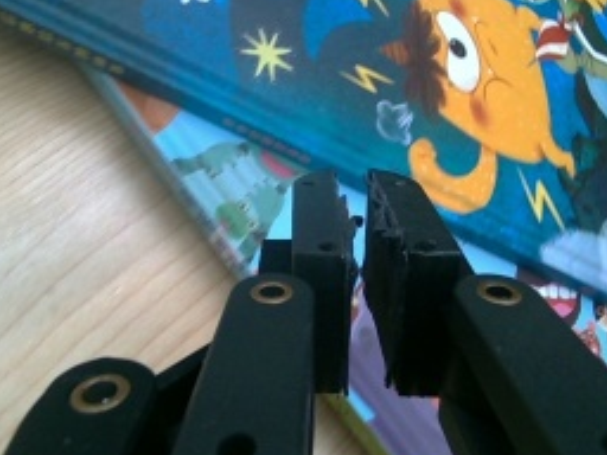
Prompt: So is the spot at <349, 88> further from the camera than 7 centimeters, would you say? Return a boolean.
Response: True

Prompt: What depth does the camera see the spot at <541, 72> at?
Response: Approx. 21.5 centimeters.

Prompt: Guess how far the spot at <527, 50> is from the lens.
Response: Approx. 21.6 centimeters.

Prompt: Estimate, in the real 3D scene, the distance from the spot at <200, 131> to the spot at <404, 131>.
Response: Approx. 6.8 centimeters.

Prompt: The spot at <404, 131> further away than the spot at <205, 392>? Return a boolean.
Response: True

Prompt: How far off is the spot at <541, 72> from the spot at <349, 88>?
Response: Approx. 10.1 centimeters.

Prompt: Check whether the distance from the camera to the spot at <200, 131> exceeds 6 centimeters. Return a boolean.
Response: True

